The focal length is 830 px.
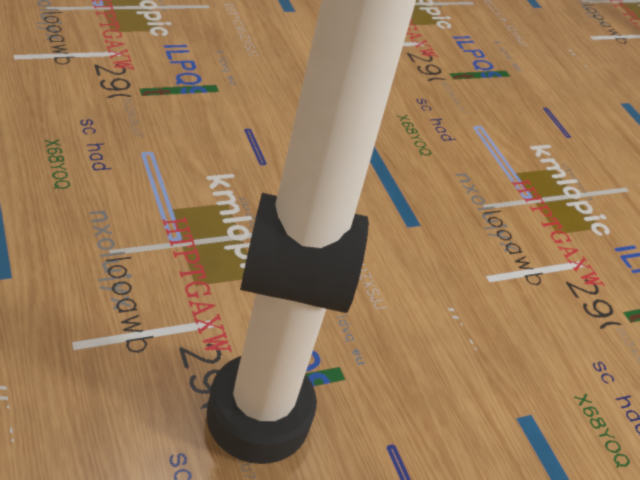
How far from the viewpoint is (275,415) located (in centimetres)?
59.3

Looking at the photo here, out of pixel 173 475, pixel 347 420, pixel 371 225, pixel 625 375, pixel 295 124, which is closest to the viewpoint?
pixel 295 124

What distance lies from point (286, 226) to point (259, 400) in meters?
0.16

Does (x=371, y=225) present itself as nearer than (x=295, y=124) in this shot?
No

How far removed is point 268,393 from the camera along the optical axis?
571 millimetres

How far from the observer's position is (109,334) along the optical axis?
66.3 cm

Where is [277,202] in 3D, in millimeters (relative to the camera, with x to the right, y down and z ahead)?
(-25, -22, 482)

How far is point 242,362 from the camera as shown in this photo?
57.5 centimetres

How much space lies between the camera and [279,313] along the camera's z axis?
513 mm

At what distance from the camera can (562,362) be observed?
0.74m

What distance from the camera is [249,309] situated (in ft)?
2.33

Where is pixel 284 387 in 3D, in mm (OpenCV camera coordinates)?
(-24, 101, 568)

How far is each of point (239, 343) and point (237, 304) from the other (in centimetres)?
4.1

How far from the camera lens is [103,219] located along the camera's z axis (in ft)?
2.45

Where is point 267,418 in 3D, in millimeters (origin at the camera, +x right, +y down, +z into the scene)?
(-37, 127, 595)

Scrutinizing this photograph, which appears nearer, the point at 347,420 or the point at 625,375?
the point at 347,420

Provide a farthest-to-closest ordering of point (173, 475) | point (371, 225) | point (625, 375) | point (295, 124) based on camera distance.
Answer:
1. point (371, 225)
2. point (625, 375)
3. point (173, 475)
4. point (295, 124)

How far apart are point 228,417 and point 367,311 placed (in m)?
0.19

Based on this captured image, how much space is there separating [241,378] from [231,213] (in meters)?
0.24

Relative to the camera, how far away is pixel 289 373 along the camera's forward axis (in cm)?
55.7

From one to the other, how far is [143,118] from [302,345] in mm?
408

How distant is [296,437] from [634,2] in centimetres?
98.5

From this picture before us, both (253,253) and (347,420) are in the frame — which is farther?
(347,420)
